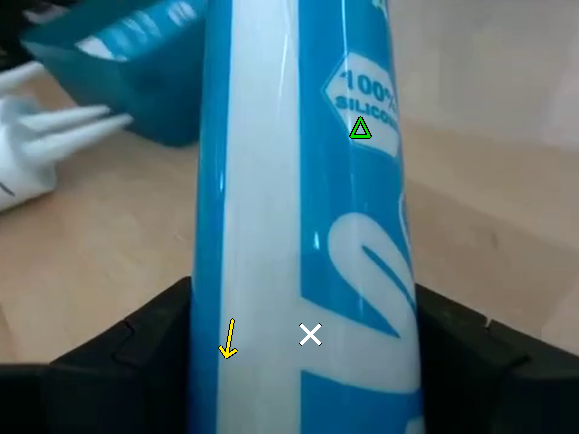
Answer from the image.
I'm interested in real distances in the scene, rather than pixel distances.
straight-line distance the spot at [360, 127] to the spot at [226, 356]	5 centimeters
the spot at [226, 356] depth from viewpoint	7 centimeters
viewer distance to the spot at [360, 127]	8 centimeters
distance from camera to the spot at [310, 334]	7 centimeters
